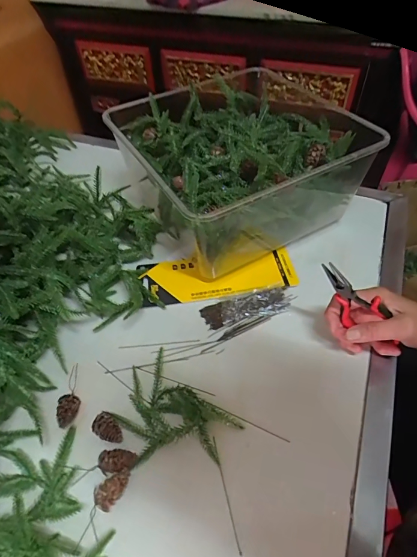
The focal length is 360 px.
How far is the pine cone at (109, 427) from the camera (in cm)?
37.6
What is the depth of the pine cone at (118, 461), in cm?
35.5
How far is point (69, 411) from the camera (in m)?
0.382
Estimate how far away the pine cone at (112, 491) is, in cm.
34.0
